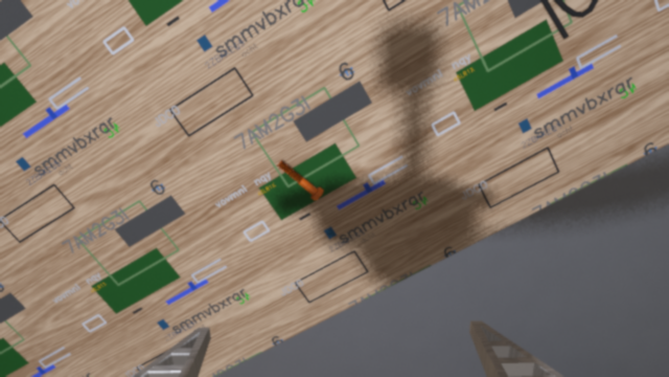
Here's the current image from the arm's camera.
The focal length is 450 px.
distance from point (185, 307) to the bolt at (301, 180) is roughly 205 mm
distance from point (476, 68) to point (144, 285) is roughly 413 mm
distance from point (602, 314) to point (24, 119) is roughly 1469 mm
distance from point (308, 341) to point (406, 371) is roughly 317 mm
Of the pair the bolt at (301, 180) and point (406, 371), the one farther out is point (406, 371).
